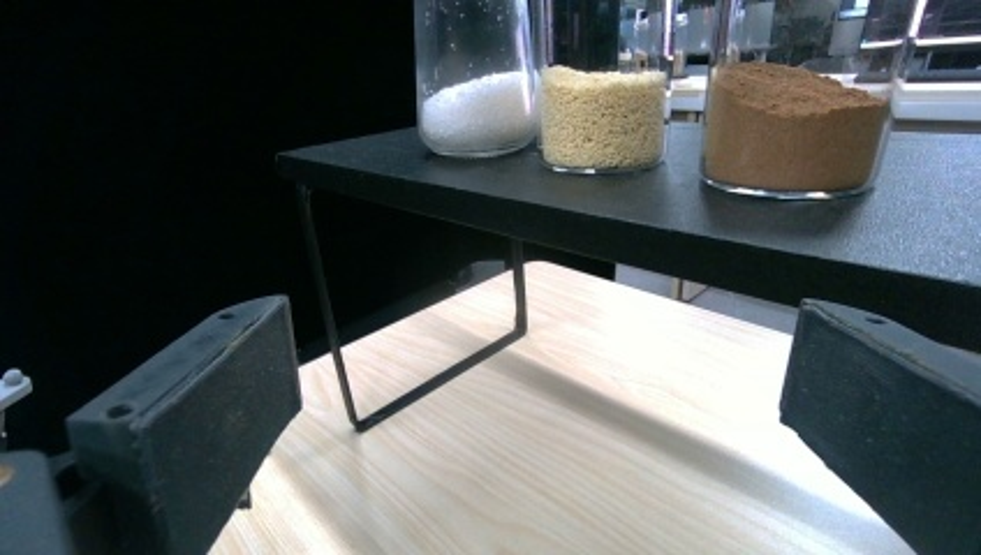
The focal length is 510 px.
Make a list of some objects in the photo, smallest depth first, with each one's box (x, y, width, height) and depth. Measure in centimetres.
- glass jar of brown powder: [701, 0, 204, 199], 15.4 cm
- glass jar of white granules: [534, 0, 142, 173], 20.1 cm
- glass jar of white granules: [414, 0, 123, 157], 24.2 cm

